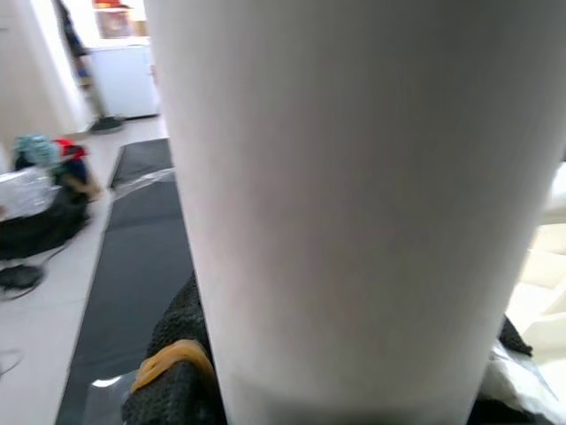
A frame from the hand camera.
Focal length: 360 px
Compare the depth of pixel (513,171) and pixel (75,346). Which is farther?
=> pixel (75,346)
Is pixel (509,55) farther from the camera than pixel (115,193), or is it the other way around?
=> pixel (115,193)
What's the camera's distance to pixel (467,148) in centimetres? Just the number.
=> 4.8
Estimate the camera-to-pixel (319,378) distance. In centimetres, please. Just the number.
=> 5.9
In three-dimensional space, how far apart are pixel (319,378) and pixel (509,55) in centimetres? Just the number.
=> 5.5
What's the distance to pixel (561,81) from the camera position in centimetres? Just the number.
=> 4.8
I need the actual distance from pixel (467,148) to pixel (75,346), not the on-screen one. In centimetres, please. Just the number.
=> 30.5
